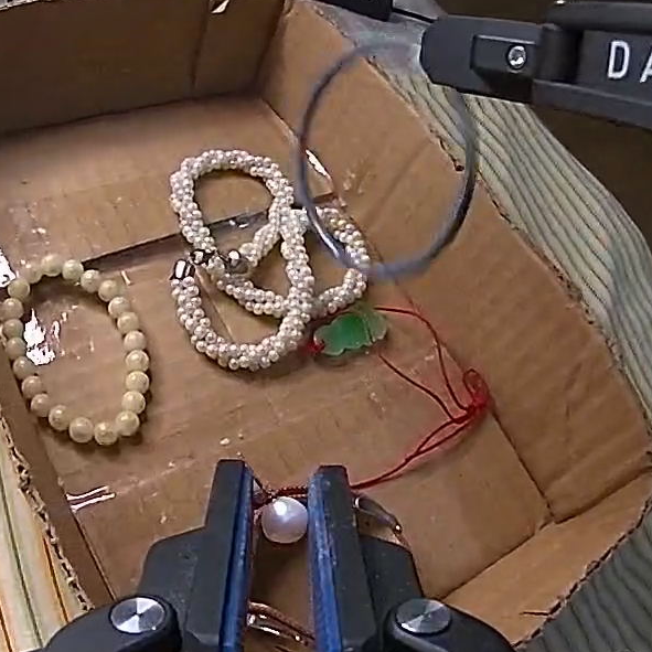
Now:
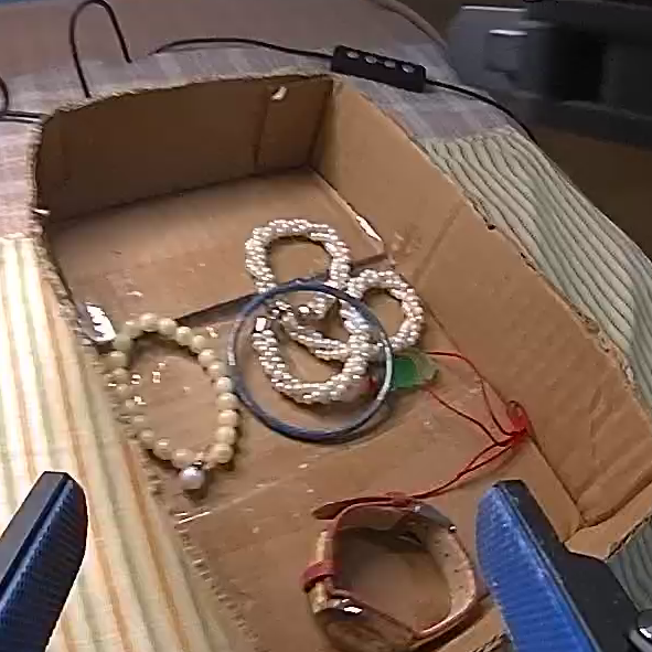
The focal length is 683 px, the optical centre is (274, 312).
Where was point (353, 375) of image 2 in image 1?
[290, 334]
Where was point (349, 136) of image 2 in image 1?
[299, 58]
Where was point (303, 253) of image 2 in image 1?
[240, 189]
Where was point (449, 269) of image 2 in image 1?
[407, 214]
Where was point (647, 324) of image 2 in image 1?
[626, 291]
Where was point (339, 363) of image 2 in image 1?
[273, 319]
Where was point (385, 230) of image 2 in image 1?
[336, 166]
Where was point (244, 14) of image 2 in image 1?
out of view
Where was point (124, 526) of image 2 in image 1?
[9, 509]
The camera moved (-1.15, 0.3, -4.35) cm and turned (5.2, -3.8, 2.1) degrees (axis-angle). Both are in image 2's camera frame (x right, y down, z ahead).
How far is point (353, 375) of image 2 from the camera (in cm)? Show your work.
In image 1: (290, 334)
Lens distortion: small
With the camera's turn undone = (290, 334) rotated by (-5.2, 3.8, -2.1) degrees = (338, 395)
Shift in y = 395 - 375 = 20 px
Pixels from centre = 395 - 312 = 83 px
Depth = (focal length × move down - pixels from centre × move ahead) / shift = (683 × 0.3 - 83 × (-4.35)) / 20 = (204.9 - (-361.05)) / 20 = 565.95 / 20 = 28.3 cm
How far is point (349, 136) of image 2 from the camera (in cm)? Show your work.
In image 1: (299, 58)
Lens distortion: too large to triangulate
Depth by eye ≈ 34.7 cm
